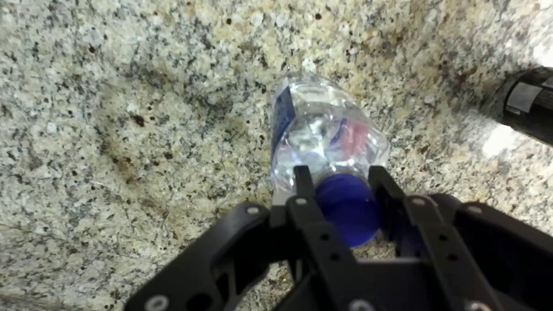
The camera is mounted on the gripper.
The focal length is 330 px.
Estimate depth: point x=360, y=209. No need to be exact. That's 142 millimetres.
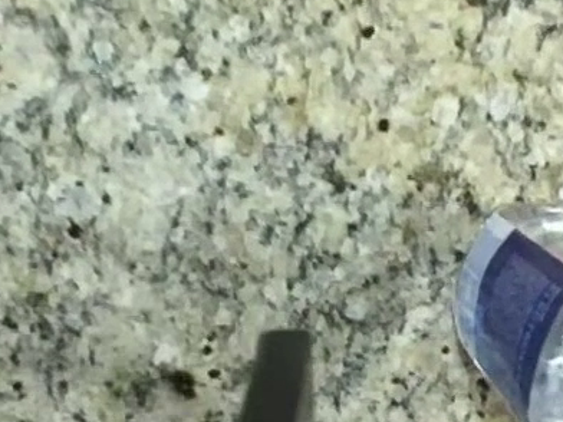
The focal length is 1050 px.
Estimate depth: point x=260, y=313. No need to be exact. That's 388 millimetres.
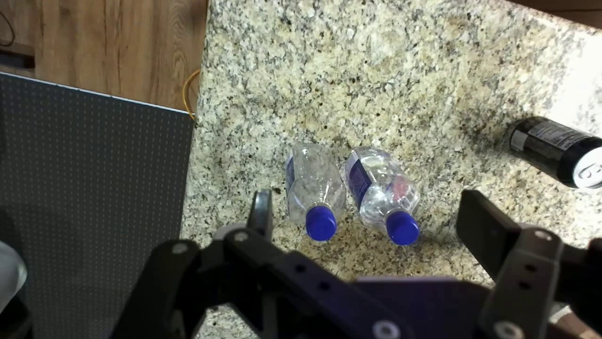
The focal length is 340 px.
Estimate depth: the can at x=552, y=149. No need to be exact. That's 418 millimetres.
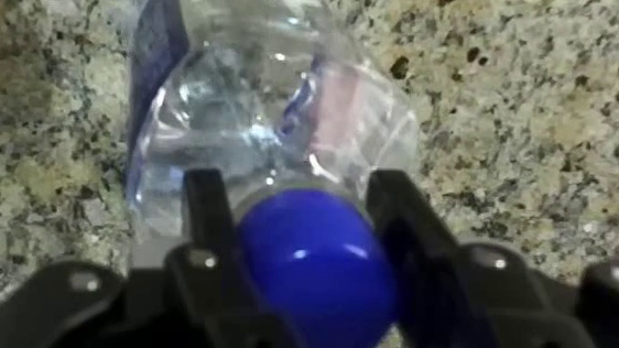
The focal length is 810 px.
Estimate depth: the gripped bottle at x=262, y=72. No need to be exact. That's 176 millimetres.
